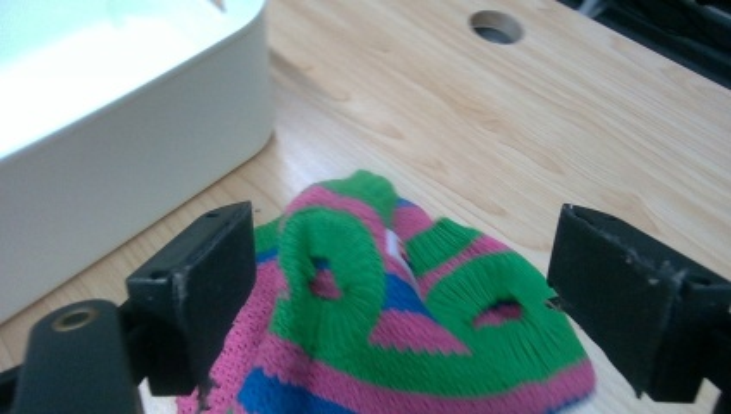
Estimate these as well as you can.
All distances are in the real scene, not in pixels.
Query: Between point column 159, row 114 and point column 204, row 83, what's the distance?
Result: about 0.023 meters
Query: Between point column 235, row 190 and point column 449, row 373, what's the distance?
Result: about 0.156 meters
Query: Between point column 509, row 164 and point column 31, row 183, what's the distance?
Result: about 0.252 meters
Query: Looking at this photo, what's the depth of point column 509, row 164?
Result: about 0.257 meters
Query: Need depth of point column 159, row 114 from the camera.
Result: about 0.154 meters
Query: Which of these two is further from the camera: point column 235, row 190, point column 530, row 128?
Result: point column 530, row 128
